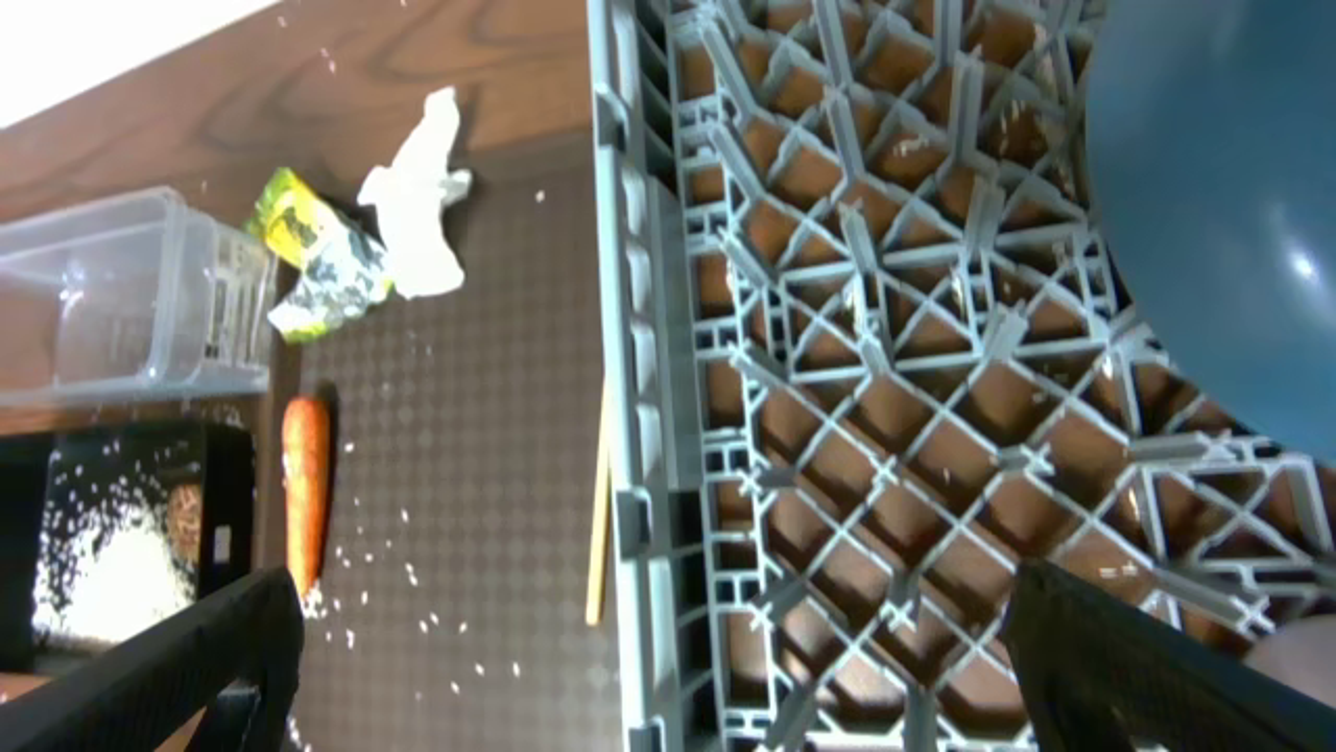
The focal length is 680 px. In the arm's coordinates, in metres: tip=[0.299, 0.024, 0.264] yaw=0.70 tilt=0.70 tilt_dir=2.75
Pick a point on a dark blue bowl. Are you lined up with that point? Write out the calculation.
Dark blue bowl: pixel (1232, 189)
Where the gripper would land, going straight down: (859, 532)
Offset right in the picture: about 0.118 m
Offset up in the picture: about 0.100 m
Picture right, in the arm's axes = (cos(yaw), sin(yaw)) = (cos(0.70), sin(0.70)) = (0.765, 0.644)
Picture up, in the arm's axes = (-sin(yaw), cos(yaw)) = (-0.644, 0.765)
Move = offset right * picture right + offset up * picture up = 0.118 * (0.765, 0.644) + 0.100 * (-0.644, 0.765) = (0.026, 0.152) m
Goal = tip + move = (0.299, 0.024) + (0.026, 0.152) = (0.325, 0.176) m
Distance to move = sqrt(0.026^2 + 0.152^2) = 0.154 m
Lined up (within 0.02 m)? 0.154 >= 0.02, so no
